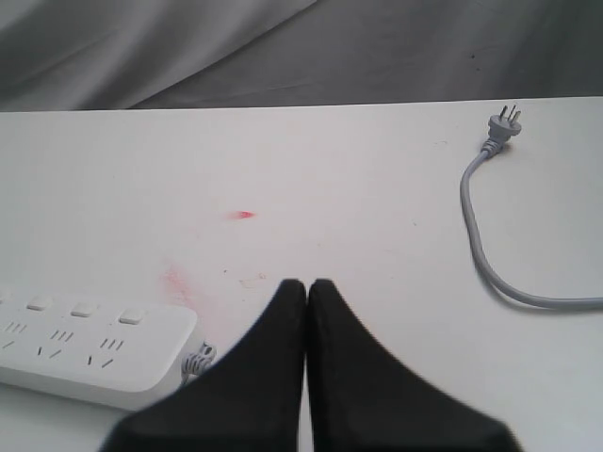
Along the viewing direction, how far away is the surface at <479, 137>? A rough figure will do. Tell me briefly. Somewhere near 22 in.
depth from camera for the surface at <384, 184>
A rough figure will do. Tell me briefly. Estimated at 20 in.
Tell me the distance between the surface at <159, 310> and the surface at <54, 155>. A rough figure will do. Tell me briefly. That's roughly 17 in.
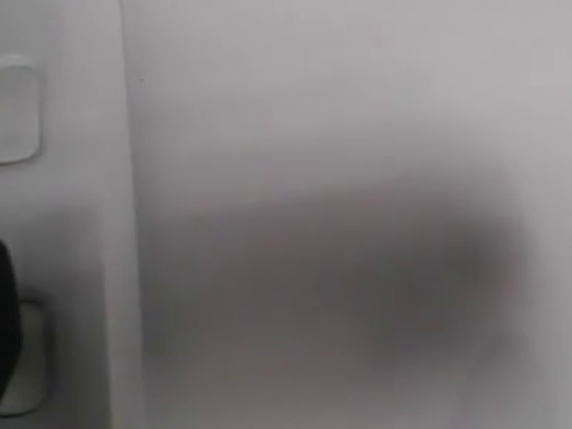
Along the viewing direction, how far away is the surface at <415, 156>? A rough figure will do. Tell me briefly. Somewhere near 6 in.
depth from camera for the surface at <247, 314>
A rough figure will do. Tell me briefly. Estimated at 6 in.
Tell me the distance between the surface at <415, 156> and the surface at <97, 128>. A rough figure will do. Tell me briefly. That's roughly 3 in.
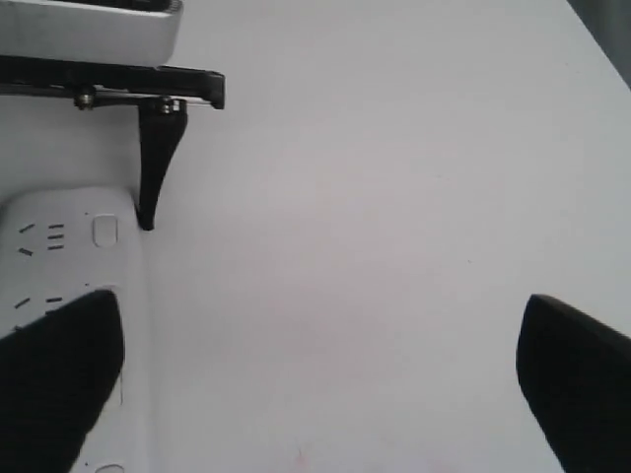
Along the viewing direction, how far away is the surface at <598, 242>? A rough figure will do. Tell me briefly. Somewhere near 14 in.
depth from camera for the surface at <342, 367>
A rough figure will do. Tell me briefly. Estimated at 11 in.
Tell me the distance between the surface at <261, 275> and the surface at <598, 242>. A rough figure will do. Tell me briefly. That's roughly 10 in.
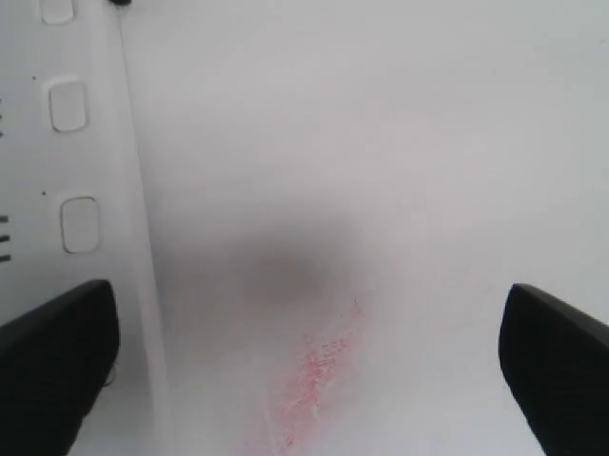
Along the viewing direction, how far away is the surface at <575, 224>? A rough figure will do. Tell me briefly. Somewhere near 8 in.
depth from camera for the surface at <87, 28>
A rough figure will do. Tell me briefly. Estimated at 7 in.
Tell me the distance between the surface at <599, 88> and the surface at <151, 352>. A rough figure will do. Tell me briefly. That's roughly 8 in.
